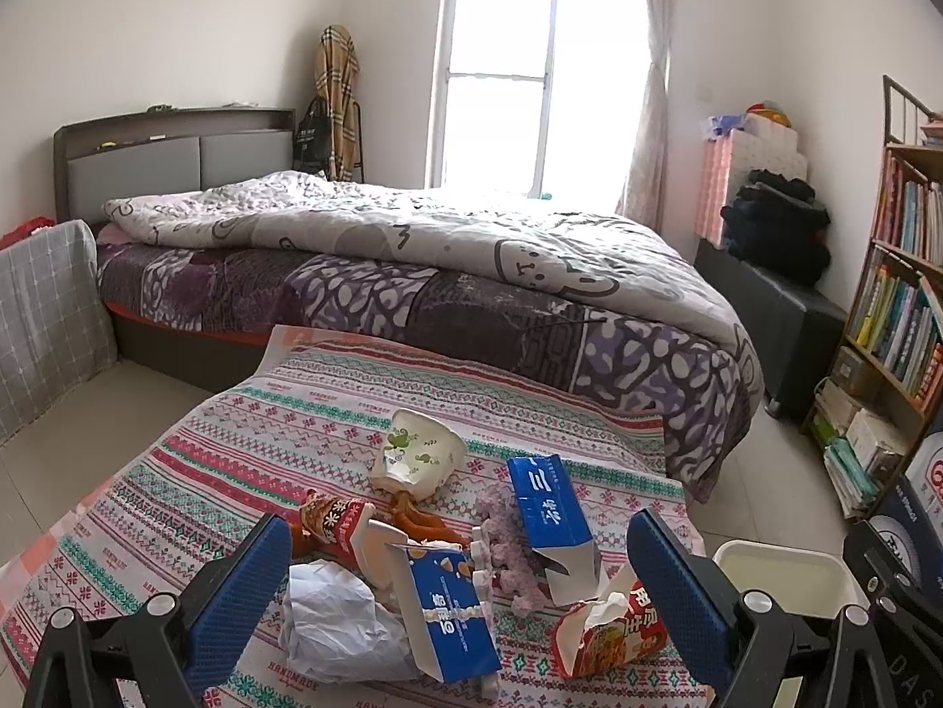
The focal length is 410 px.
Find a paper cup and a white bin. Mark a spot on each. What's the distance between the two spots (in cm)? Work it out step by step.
Paper cup: pixel (421, 455), depth ≈ 38.8 cm
White bin: pixel (783, 582), depth ≈ 33.1 cm
Gap in the image plane ≈ 43.8 cm
Depth gap = 38.8 - 33.1 = 5.7 cm
Total distance = √(gap in the image plane² + depth gap²) = √(43.8² + 5.7²) = 44.2 cm
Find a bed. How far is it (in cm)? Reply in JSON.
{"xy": [401, 274], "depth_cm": 68.7}
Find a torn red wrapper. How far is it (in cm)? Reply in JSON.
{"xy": [334, 522], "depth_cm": 27.6}
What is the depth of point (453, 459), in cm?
40.1
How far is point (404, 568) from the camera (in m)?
0.243
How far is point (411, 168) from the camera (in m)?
2.457
